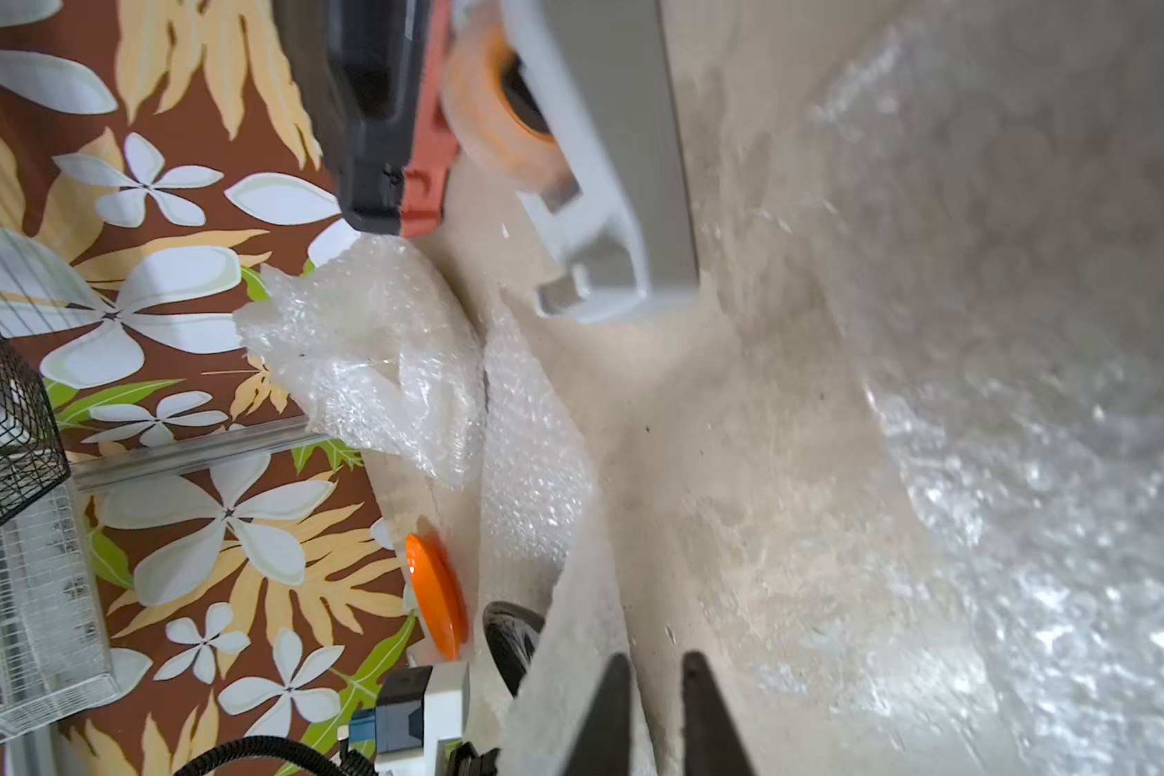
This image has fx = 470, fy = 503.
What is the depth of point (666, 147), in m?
0.158
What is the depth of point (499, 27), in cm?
13.9
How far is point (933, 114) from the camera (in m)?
0.108
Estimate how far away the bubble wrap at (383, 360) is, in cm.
32.3
